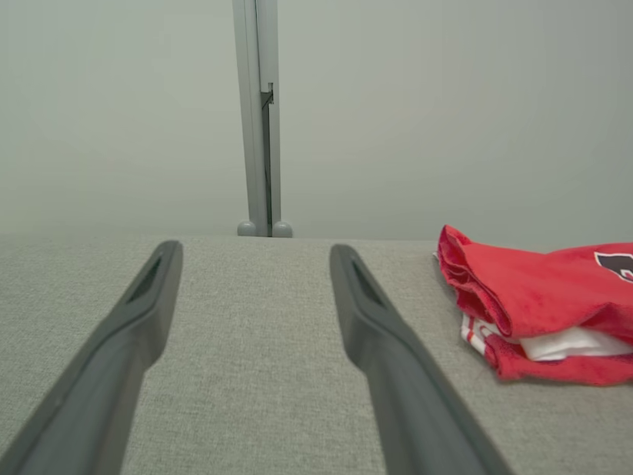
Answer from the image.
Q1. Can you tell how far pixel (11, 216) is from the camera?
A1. 0.768 m

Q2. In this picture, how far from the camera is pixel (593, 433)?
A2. 0.240 m

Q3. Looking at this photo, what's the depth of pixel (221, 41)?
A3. 0.592 m

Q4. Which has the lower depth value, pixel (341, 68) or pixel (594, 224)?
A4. Pixel (341, 68)

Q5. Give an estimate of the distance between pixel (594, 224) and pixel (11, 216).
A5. 1.196 m

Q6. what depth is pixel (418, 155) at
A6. 0.679 m

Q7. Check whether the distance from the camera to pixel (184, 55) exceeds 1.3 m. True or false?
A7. False

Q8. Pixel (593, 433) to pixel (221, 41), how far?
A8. 0.645 m

